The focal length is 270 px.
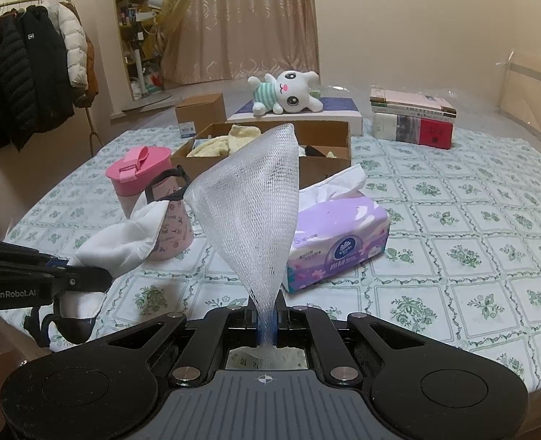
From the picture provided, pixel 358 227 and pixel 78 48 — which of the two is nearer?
pixel 358 227

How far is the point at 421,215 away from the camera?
37.1cm

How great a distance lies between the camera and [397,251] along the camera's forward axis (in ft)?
1.033

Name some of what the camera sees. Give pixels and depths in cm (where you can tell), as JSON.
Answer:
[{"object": "purple tissue pack", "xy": [337, 244], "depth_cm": 26.8}, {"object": "white mesh net sleeve", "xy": [254, 212]}]

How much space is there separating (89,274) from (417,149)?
2.196 ft

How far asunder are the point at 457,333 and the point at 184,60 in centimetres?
253.4

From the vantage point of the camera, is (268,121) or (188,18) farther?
(188,18)

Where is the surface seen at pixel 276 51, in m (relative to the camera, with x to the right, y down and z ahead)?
(0.055, -1.375, 1.901)

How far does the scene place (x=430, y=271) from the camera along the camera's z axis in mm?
282

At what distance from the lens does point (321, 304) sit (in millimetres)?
268

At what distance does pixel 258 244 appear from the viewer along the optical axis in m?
0.113

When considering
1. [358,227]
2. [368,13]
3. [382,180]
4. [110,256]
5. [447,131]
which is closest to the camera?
[110,256]

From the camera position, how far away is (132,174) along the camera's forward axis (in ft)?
0.890

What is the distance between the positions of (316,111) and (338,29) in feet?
3.041

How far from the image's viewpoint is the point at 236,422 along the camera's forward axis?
0.040 m

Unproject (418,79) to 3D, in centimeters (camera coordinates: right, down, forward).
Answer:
(84.5, -80.7, 122.4)

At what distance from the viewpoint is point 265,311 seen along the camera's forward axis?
102 millimetres

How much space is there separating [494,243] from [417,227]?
0.442ft
